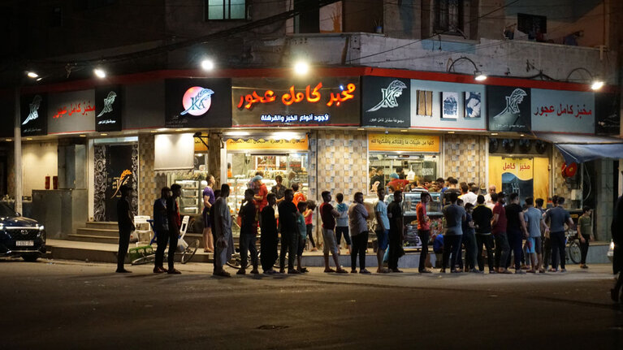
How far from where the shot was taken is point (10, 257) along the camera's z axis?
20.8 m

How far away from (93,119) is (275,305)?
1516 centimetres

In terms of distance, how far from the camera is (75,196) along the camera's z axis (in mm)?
25062

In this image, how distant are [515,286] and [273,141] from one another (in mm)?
9724

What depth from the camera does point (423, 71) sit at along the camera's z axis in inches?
877

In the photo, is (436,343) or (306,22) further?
(306,22)

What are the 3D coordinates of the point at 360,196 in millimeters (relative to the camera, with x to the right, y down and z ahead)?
(1168, 526, 17266)

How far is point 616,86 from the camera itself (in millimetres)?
25688

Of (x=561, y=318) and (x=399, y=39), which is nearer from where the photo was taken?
(x=561, y=318)

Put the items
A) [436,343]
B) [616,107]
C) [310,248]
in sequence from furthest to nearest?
[616,107], [310,248], [436,343]

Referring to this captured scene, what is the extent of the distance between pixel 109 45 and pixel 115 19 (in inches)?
35.6

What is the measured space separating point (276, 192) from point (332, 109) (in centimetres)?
297

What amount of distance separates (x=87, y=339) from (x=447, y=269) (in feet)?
39.9

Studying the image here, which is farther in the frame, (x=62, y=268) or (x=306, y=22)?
(x=306, y=22)

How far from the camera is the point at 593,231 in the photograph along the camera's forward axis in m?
25.9

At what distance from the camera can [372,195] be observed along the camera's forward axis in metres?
22.0

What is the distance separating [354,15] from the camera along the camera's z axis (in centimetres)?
2308

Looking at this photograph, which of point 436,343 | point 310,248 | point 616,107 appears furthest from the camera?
point 616,107

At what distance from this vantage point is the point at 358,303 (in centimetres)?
1135

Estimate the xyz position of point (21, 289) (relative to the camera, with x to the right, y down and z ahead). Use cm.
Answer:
(-520, 205, 1292)

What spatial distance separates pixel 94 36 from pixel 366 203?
11.8 m

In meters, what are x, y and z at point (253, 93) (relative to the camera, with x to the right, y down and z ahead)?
(-1.74, -2.42, 21.45)

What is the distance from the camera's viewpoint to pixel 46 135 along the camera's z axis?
25.9 metres
